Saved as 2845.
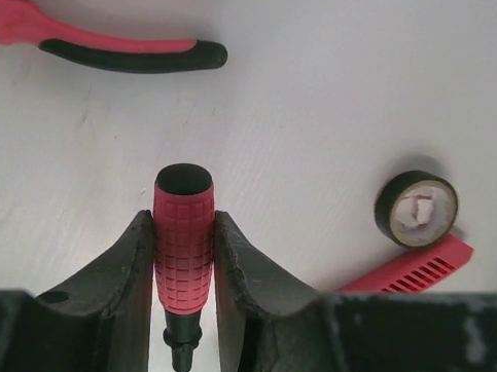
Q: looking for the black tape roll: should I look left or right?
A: Right.
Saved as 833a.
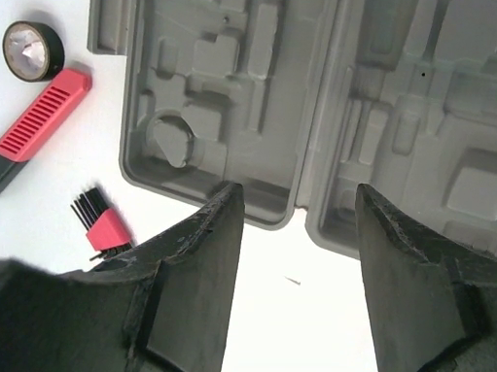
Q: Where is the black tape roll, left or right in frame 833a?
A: Left.
